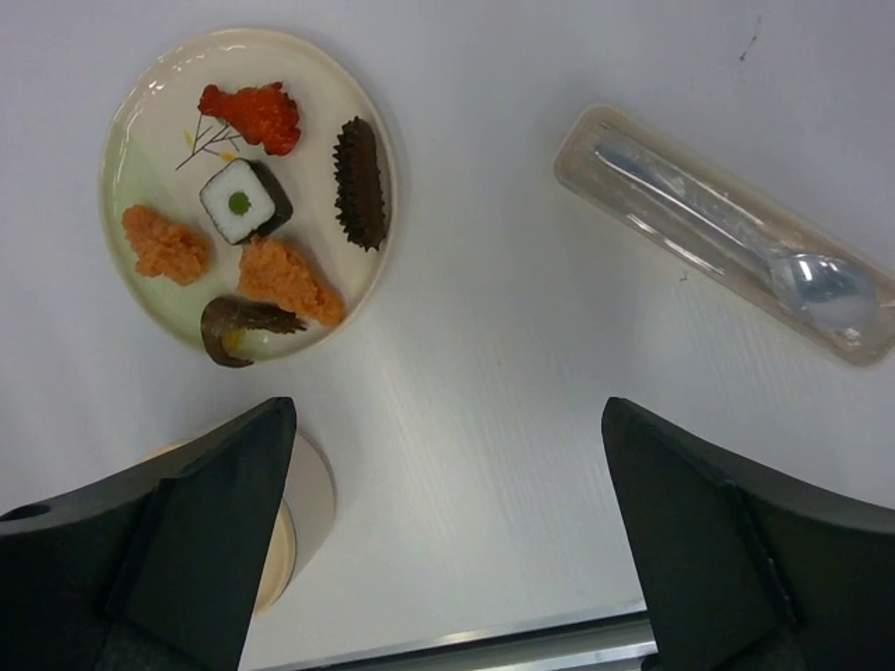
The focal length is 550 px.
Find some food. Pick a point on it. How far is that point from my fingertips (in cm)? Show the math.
Where the fingertips would meet: pixel (446, 413), depth ≈ 14.9 cm
Food: pixel (172, 250), depth ≈ 33.2 cm
Forward = object depth − fingertip depth = 33.2 − 14.9 = 18.3 cm
Right of the fingertips ≈ -16.9 cm
Down from the fingertips ≈ -7.5 cm
Total distance = √(forward² + right² + down²) = √(18.3² + (-16.9)² + (-7.5)²) = 26.0 cm
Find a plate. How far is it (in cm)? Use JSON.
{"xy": [160, 157], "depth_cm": 36.0}
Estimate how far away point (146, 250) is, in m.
0.329
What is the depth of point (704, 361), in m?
0.319
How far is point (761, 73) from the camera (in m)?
0.292
